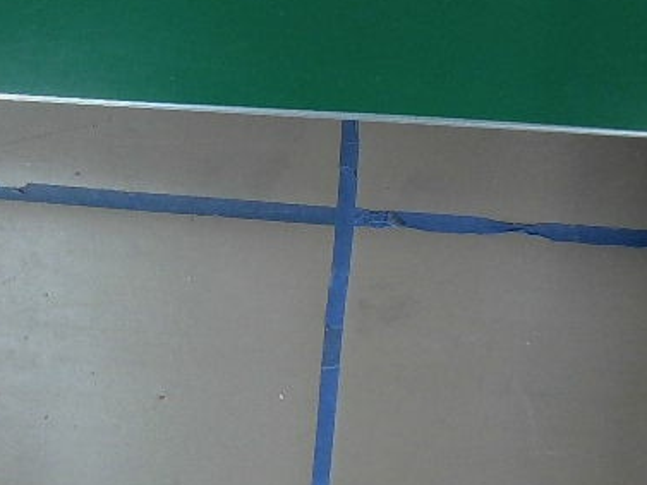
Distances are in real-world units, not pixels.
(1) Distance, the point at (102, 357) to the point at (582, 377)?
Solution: 27.2 cm.
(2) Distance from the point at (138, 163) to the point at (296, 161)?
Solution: 8.7 cm.
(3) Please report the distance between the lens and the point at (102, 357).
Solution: 44.8 cm.
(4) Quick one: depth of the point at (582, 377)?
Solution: 45.7 cm.
